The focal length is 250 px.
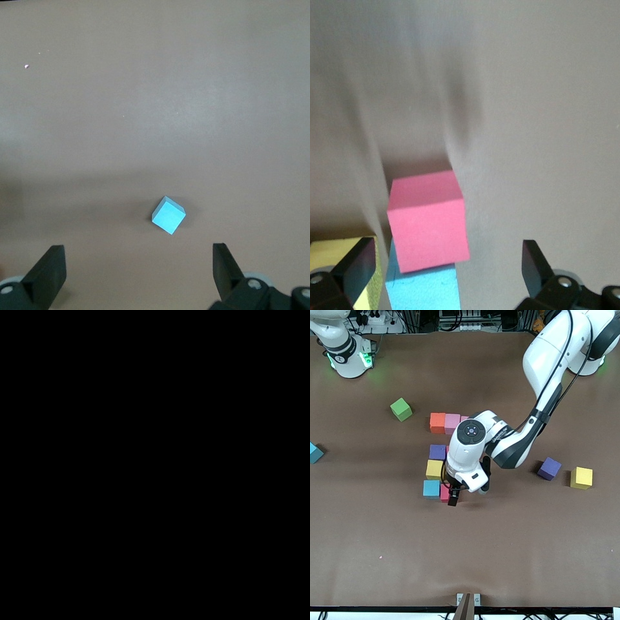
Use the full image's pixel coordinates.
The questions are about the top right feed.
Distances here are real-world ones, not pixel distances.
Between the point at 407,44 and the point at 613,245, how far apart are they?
1.078ft

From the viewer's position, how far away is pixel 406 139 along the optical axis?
0.748 ft

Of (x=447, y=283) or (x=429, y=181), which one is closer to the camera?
(x=447, y=283)

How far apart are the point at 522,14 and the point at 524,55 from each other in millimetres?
34

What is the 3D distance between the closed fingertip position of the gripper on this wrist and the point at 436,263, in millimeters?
36

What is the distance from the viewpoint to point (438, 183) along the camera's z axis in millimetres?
216

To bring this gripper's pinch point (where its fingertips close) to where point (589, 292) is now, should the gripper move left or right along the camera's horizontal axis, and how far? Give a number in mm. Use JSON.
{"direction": "right", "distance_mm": 64}

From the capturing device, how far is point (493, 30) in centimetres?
21.3

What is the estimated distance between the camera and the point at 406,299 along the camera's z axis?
18.8cm

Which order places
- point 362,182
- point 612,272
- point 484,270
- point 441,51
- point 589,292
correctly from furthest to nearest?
point 612,272 > point 484,270 > point 362,182 > point 441,51 > point 589,292

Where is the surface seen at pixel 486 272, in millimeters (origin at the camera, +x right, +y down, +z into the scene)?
(24, 137, 290)

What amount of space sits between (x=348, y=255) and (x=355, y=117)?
0.13 metres

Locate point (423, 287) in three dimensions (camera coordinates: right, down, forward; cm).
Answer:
(-3.2, 10.0, 18.8)

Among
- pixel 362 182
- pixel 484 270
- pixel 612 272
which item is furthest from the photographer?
pixel 612 272

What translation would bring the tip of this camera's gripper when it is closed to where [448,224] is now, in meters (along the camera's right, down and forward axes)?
(-0.002, -0.012, 0.023)

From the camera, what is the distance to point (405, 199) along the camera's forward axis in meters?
0.19

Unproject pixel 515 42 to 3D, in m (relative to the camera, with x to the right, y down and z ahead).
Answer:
(0.044, -0.099, 0.219)

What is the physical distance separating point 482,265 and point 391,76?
22.4cm

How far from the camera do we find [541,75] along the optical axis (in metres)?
0.23

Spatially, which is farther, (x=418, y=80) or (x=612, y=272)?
(x=612, y=272)

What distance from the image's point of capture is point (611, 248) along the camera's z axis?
12.33 inches

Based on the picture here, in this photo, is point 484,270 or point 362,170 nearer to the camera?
point 362,170

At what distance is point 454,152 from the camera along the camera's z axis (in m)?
0.24

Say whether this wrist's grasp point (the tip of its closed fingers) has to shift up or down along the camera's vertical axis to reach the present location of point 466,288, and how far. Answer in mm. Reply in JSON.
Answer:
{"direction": "down", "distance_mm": 94}

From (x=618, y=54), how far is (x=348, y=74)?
0.809 ft

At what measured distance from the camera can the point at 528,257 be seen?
0.14 m

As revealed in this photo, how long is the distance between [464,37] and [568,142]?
0.477 feet
